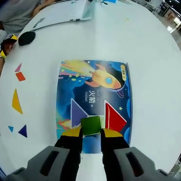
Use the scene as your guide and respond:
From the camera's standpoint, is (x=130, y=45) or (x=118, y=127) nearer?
(x=118, y=127)

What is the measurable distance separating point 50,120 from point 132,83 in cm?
22.5

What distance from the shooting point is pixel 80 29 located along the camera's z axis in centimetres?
21.1

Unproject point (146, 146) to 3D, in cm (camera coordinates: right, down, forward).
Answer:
(17.6, 17.9, 15.7)

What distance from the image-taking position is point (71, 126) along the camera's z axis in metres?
0.139

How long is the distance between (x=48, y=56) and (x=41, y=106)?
0.452 ft

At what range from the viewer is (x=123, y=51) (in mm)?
202

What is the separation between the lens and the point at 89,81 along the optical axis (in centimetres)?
15.7

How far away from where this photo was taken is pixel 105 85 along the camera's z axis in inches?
6.18

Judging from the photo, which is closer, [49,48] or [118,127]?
[118,127]

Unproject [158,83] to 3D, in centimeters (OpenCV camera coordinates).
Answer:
(22.7, -2.5, 19.5)

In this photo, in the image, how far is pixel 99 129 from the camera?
0.113m

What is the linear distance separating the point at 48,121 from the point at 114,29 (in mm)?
360

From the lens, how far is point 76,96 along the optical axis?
0.150 metres

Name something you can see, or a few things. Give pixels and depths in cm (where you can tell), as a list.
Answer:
- red triangle (114, 117): 14.4 cm
- pattern sheet (82, 81): 15.7 cm
- green square (90, 126): 11.7 cm
- black mouse (26, 37)
- yellow triangle (16, 102)
- violet triangle (78, 112): 14.5 cm

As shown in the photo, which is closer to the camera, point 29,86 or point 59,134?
point 59,134

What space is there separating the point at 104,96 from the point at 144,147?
218 mm

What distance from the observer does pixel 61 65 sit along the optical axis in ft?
0.536
